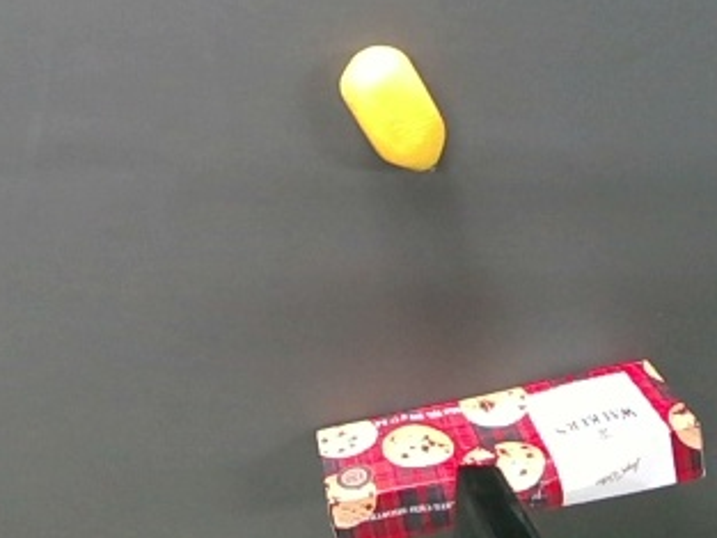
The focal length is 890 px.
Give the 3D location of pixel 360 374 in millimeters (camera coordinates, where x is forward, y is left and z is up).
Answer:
(634, 0, -72)

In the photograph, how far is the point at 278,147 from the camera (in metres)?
0.580

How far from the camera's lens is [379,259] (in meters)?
0.611

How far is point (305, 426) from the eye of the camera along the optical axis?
2.107 ft

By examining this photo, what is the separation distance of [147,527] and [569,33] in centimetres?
45.3

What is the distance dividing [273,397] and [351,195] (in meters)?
0.154

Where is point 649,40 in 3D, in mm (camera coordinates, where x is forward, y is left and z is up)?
(585, -186, 148)

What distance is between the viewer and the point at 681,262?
0.632 metres

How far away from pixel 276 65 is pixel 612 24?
0.217m

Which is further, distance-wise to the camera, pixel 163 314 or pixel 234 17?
pixel 163 314

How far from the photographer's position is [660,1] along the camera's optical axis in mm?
578

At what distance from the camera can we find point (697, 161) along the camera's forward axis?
2.006ft

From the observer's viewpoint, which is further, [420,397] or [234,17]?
[420,397]

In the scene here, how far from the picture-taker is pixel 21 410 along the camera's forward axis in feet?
2.024

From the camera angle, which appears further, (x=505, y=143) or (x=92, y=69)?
(x=505, y=143)

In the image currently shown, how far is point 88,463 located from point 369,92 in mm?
335

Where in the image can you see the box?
(511,456)

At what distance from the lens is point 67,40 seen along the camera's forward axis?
0.543 m
